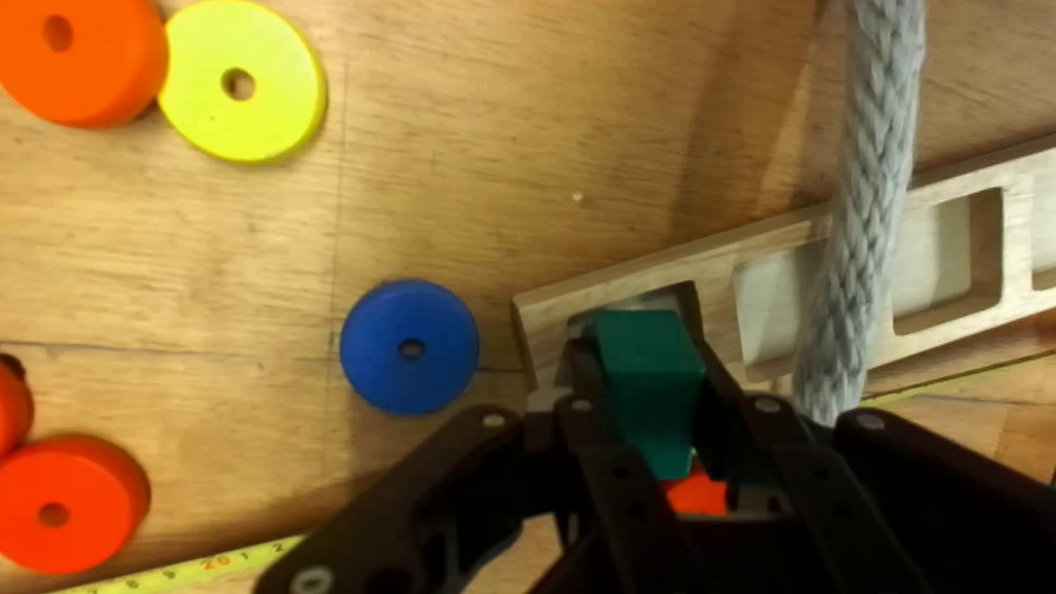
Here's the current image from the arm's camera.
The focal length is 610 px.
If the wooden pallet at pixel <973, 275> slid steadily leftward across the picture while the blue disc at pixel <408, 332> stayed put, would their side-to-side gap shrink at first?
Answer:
yes
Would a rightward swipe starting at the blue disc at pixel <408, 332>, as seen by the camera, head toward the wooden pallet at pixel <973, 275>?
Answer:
yes
